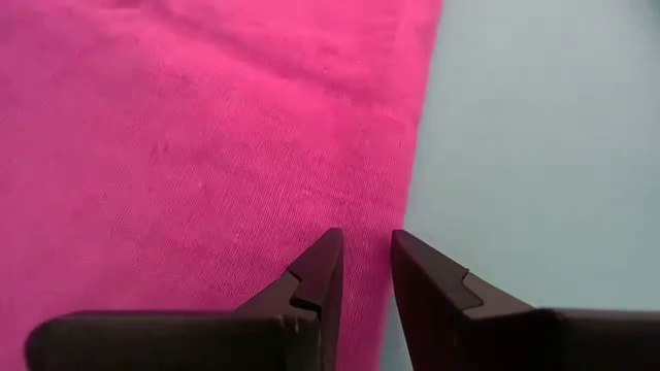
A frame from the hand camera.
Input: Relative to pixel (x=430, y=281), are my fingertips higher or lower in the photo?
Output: higher
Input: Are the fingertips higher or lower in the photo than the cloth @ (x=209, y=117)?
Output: lower
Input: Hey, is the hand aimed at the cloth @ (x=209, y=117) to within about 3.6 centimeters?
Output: nope
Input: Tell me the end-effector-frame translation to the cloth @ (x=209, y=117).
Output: 5.6 centimeters left, 3.7 centimeters up, 2.5 centimeters forward
